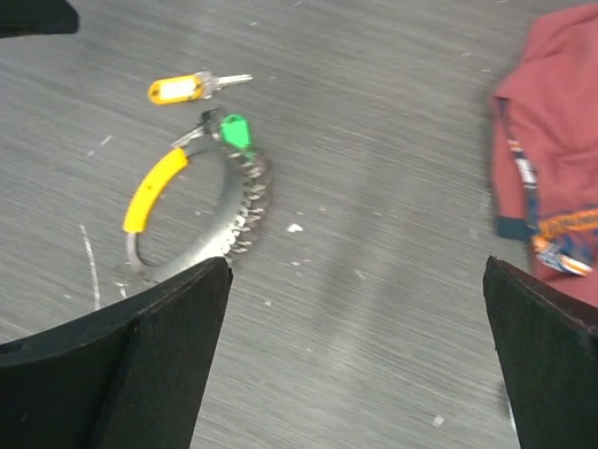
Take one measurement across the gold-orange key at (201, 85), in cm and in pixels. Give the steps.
Real size ≈ 9.1 cm
Opposite edges: (148, 94), (251, 77)
Apparent size = √((251 - 148)² + (94 - 77)²) = 104 px
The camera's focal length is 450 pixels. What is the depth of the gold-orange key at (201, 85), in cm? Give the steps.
Distance from the camera = focal length · real size / apparent size = 450 · 9.1 / 104 = 39.4 cm
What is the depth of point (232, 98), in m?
0.384
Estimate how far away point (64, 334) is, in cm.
8.4
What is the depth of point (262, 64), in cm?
38.6
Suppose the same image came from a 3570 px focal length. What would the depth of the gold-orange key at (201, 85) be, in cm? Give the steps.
Distance from the camera = focal length · real size / apparent size = 3570 · 9.1 / 104 = 312.4 cm
